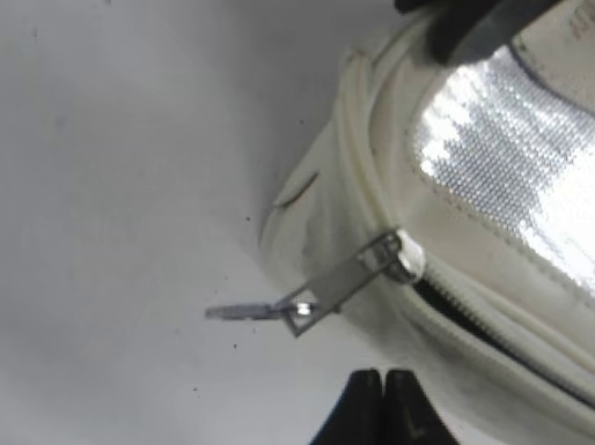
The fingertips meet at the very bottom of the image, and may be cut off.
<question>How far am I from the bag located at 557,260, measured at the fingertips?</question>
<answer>55 mm.</answer>
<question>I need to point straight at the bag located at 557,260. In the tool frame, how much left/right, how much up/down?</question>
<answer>Right 40 mm, up 28 mm.</answer>
